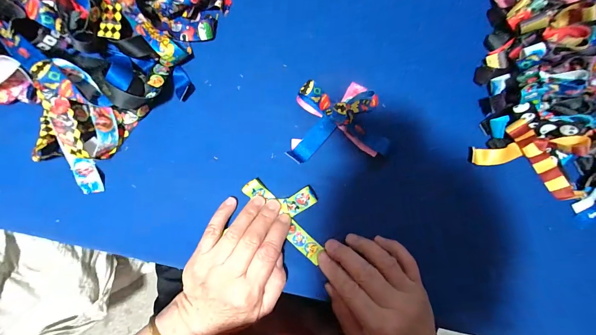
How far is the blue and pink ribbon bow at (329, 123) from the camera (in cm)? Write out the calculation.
Edge pixels: (291, 142), (389, 142)
Physical span: about 11.3 cm
Span in pixels = 389 - 291 = 98 px
Focal length: about 280 px
Depth = focal length * physical span / span in pixels = 280 * 11.3 / 98 = 32.3 cm
